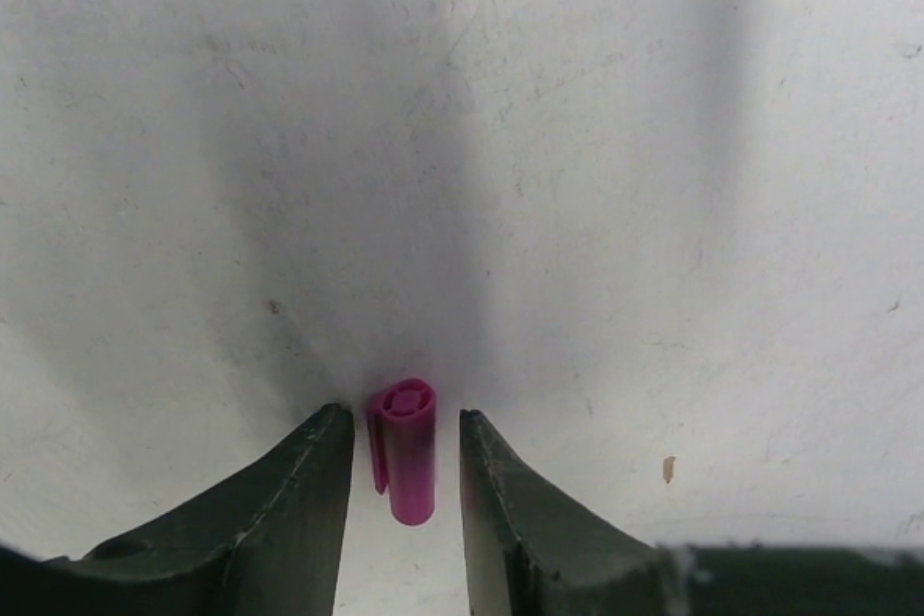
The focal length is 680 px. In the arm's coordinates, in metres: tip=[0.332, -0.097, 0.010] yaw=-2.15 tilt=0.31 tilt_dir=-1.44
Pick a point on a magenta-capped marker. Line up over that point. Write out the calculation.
Magenta-capped marker: pixel (401, 408)
Going straight down, the gripper lands at: (400, 419)
Error right in the picture ≈ 0.000 m
Error up in the picture ≈ 0.006 m
Picture right, in the arm's axes = (cos(yaw), sin(yaw)) = (cos(-2.15), sin(-2.15)) = (-0.547, -0.837)
Picture up, in the arm's axes = (-sin(yaw), cos(yaw)) = (0.837, -0.547)
Move = error right × picture right + error up × picture up = 0.000 × (-0.547, -0.837) + 0.006 × (0.837, -0.547) = (0.005, -0.003) m
Goal = tip + move = (0.332, -0.097) + (0.005, -0.003) = (0.337, -0.100) m
Length of the move = √(0.005² + (-0.003)²) = 0.006 m
Lined up before the move (within 0.02 m)? 0.006 < 0.02, so yes
